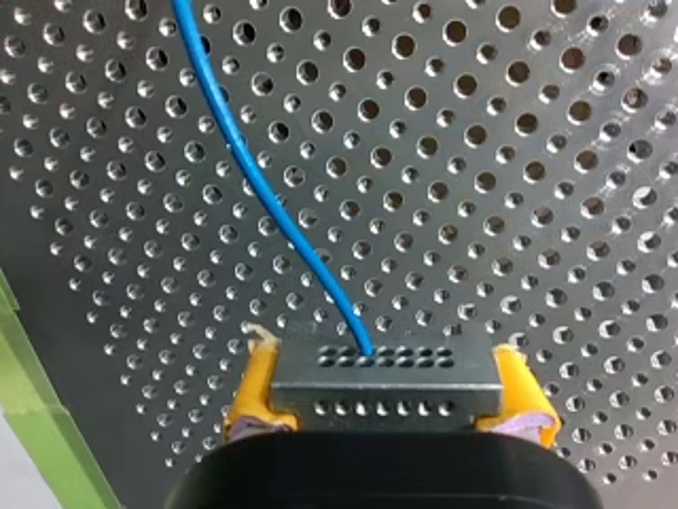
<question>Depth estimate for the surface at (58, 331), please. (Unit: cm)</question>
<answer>It's about 35 cm away.</answer>
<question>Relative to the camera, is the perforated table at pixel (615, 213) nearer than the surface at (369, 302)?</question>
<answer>Yes</answer>
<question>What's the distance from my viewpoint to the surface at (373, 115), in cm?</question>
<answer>The depth is 27 cm.</answer>
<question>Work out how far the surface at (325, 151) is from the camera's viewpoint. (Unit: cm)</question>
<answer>Looks like 27 cm.</answer>
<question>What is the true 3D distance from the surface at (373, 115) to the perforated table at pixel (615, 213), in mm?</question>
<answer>My estimate is 107 mm.</answer>
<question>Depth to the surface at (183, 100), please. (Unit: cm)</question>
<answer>The surface at (183, 100) sits about 28 cm away.</answer>
